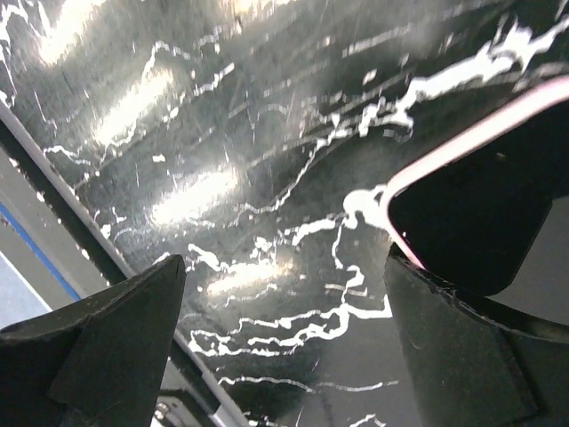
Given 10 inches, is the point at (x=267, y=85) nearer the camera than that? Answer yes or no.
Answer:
yes
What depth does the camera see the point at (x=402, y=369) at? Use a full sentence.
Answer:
The point at (x=402, y=369) lies at roughly 7 inches from the camera.
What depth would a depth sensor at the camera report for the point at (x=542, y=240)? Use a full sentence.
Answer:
The camera is separated from the point at (x=542, y=240) by 5 inches.
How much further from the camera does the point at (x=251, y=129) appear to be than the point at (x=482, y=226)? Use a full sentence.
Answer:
In this image, the point at (x=251, y=129) is behind the point at (x=482, y=226) by roughly 1 inch.
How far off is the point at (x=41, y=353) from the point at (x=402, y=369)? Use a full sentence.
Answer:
The direct distance between the point at (x=402, y=369) and the point at (x=41, y=353) works out to 7 inches.
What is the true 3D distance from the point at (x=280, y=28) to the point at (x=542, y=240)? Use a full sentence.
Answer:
A string stretched from the point at (x=280, y=28) to the point at (x=542, y=240) would measure 5 inches.
